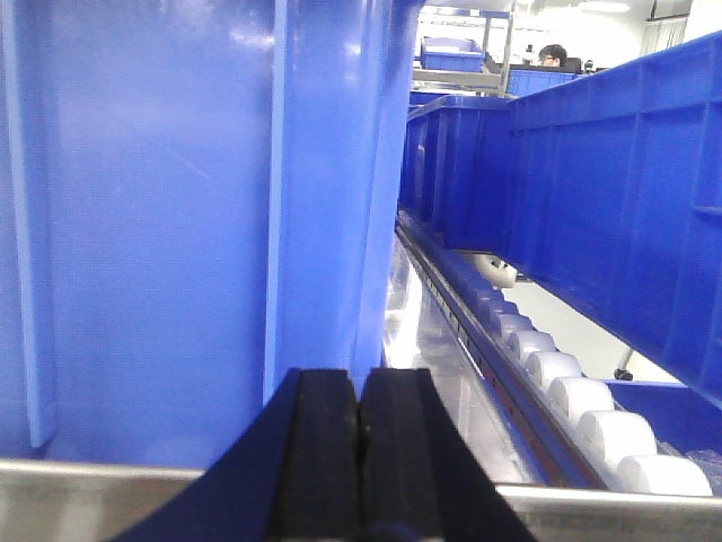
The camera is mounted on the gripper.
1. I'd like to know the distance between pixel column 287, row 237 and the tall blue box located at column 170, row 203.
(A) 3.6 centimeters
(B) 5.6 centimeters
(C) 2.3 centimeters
A
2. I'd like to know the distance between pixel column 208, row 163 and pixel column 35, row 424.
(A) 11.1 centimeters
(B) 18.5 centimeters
A
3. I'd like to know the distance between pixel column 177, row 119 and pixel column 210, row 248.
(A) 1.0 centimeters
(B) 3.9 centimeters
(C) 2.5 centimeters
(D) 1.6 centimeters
B
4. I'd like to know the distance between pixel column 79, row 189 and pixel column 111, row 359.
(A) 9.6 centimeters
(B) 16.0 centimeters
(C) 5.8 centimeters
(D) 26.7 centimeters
C
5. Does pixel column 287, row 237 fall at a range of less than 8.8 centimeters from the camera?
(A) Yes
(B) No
B
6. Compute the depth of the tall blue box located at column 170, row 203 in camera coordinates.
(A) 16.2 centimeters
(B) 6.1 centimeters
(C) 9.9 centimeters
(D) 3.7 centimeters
A
